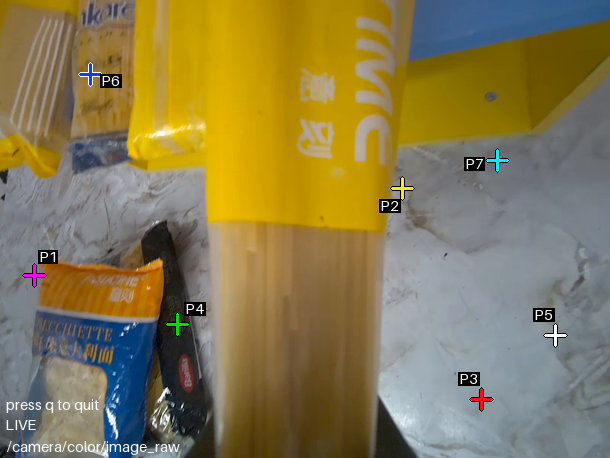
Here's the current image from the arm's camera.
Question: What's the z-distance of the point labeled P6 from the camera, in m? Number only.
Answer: 0.20

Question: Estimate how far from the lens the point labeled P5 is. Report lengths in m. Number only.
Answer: 0.23

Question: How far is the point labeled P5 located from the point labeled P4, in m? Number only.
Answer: 0.40

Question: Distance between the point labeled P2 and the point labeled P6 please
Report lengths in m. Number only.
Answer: 0.30

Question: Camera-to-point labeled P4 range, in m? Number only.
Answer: 0.33

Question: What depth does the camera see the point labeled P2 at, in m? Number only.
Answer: 0.28

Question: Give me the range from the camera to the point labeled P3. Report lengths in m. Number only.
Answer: 0.24

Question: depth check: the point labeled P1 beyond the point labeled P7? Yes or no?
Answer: yes

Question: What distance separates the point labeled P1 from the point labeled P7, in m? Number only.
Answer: 0.77

